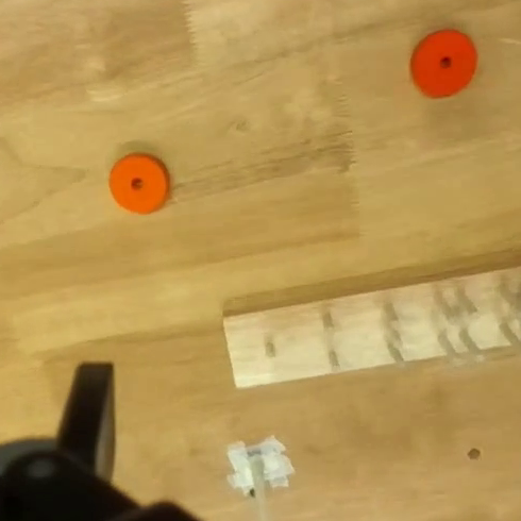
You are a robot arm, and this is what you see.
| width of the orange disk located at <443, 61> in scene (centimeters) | 4 |
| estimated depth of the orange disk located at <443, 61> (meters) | 0.47 |
